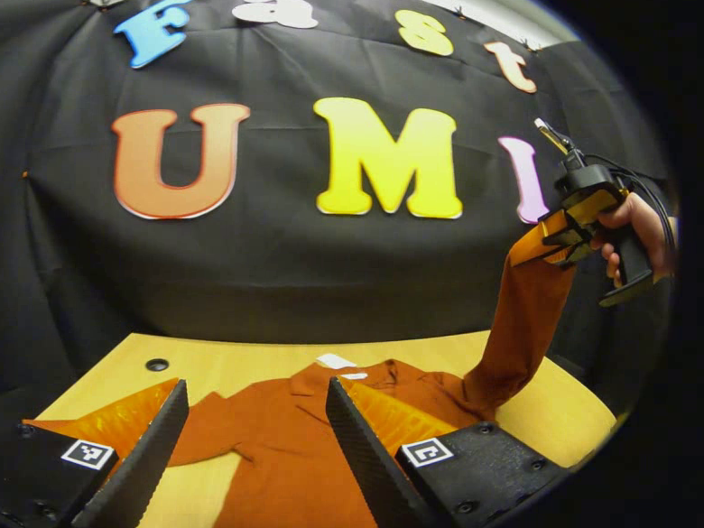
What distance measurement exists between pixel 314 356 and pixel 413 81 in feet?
2.610

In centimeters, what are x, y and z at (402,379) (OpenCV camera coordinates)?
(11.1, 24.6, 51.6)

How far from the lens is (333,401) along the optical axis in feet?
0.436

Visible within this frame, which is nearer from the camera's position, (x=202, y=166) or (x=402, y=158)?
(x=202, y=166)

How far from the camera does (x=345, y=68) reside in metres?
0.542

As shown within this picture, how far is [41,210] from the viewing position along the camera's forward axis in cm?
35.8

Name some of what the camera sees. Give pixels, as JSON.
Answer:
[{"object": "wooden tabletop", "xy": [552, 414]}]

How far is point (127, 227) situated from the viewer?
0.463 m

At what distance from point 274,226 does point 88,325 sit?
565 mm

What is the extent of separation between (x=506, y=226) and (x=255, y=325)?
71.0 cm

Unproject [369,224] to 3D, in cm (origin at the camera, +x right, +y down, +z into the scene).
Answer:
(4.0, -9.4, 61.1)

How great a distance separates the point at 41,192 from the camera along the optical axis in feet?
1.131

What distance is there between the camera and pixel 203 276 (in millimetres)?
542

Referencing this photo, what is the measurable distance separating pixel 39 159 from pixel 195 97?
423 millimetres

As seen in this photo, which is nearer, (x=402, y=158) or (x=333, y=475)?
(x=333, y=475)

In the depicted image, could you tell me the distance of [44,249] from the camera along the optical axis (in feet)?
1.245

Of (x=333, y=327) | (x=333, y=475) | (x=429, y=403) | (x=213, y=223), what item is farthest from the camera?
(x=333, y=327)

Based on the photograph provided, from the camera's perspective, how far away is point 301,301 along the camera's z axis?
62.2 cm
